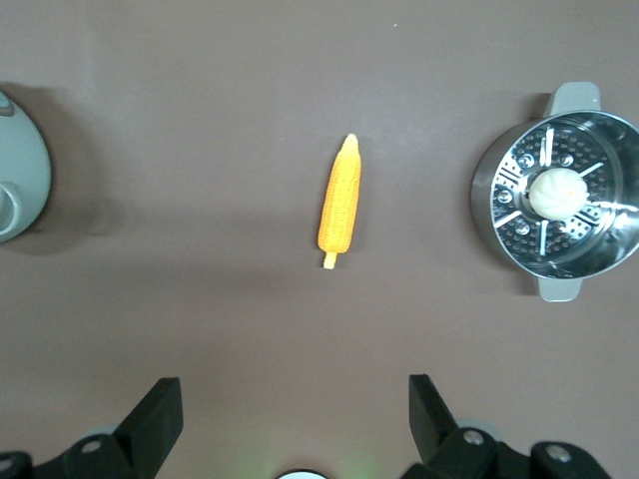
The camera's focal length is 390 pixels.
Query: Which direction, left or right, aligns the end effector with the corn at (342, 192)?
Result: right
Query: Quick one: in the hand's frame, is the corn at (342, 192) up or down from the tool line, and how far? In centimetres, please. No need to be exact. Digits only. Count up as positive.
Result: 8
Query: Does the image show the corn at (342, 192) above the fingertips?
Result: yes
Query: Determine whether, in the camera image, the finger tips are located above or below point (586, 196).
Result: below
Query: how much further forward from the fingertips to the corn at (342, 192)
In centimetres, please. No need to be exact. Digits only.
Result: 41
